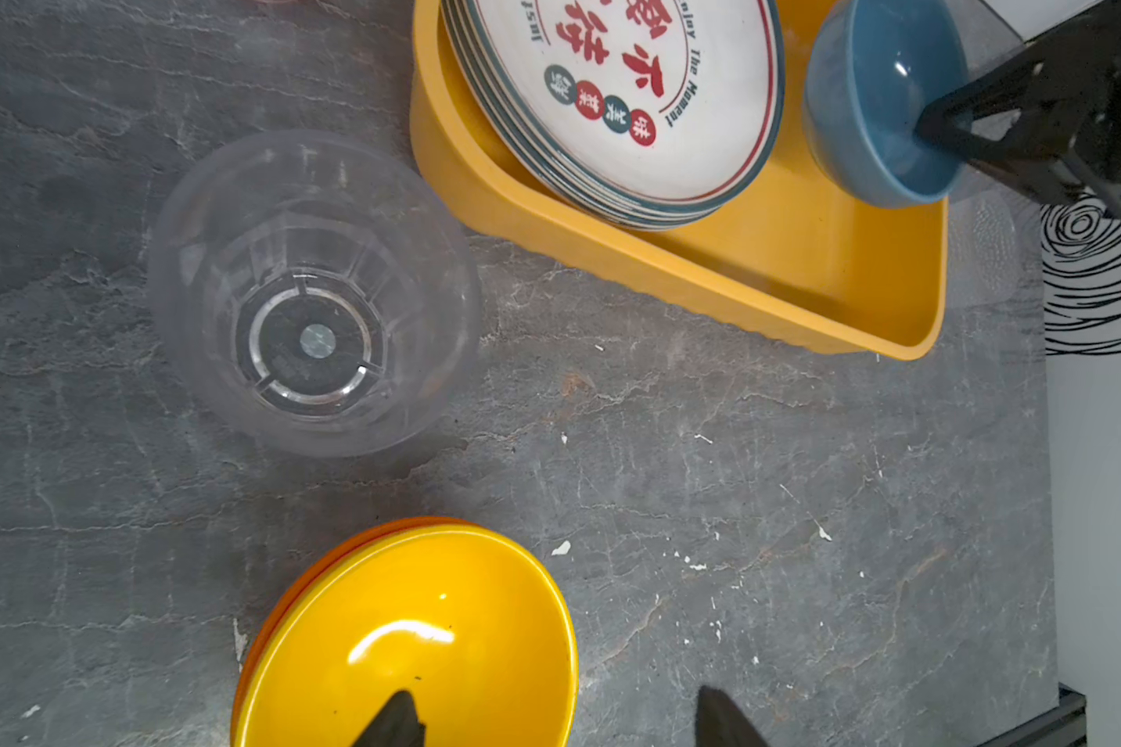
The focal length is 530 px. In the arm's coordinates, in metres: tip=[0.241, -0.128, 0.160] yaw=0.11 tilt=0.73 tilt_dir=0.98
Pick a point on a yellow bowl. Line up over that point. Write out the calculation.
Yellow bowl: pixel (438, 614)
Going straight down, the gripper lands at: (396, 578)
Error right in the image ≈ 0.020 m
Error up in the image ≈ -0.018 m
Image right, in the arm's axes = (cos(yaw), sin(yaw)) = (cos(0.11), sin(0.11)) = (0.994, 0.110)
Image up, in the arm's axes = (-sin(yaw), cos(yaw)) = (-0.110, 0.994)
Move = error right × image right + error up × image up = 0.020 × (0.994, 0.110) + (-0.018) × (-0.110, 0.994) = (0.022, -0.016) m
New position = tip + move = (0.241, -0.128) + (0.022, -0.016) = (0.263, -0.144) m
Length of the move = √(0.022² + (-0.016)²) = 0.027 m
Lined up before moving (within 0.02 m)? 0.027 ≥ 0.02, so no
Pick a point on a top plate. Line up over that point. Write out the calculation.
Top plate: pixel (626, 30)
Going straight down, the gripper lands at: (396, 578)
Error right in the image ≈ 0.115 m
Error up in the image ≈ 0.251 m
Image right, in the arm's axes = (cos(yaw), sin(yaw)) = (cos(0.11), sin(0.11)) = (0.994, 0.110)
Image up, in the arm's axes = (-sin(yaw), cos(yaw)) = (-0.110, 0.994)
Move = error right × image right + error up × image up = 0.115 × (0.994, 0.110) + 0.251 × (-0.110, 0.994) = (0.087, 0.262) m
New position = tip + move = (0.241, -0.128) + (0.087, 0.262) = (0.328, 0.134) m
Length of the move = √(0.087² + 0.262²) = 0.276 m
Lined up before moving (within 0.02 m)? 0.276 ≥ 0.02, so no
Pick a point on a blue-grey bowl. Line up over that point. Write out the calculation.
Blue-grey bowl: pixel (887, 54)
Going straight down, the gripper lands at: (396, 578)
Error right in the image ≈ 0.269 m
Error up in the image ≈ 0.264 m
Image right, in the arm's axes = (cos(yaw), sin(yaw)) = (cos(0.11), sin(0.11)) = (0.994, 0.110)
Image up, in the arm's axes = (-sin(yaw), cos(yaw)) = (-0.110, 0.994)
Move = error right × image right + error up × image up = 0.269 × (0.994, 0.110) + 0.264 × (-0.110, 0.994) = (0.238, 0.292) m
New position = tip + move = (0.241, -0.128) + (0.238, 0.292) = (0.479, 0.164) m
Length of the move = √(0.238² + 0.292²) = 0.377 m
Lined up before moving (within 0.02 m)? 0.377 ≥ 0.02, so no
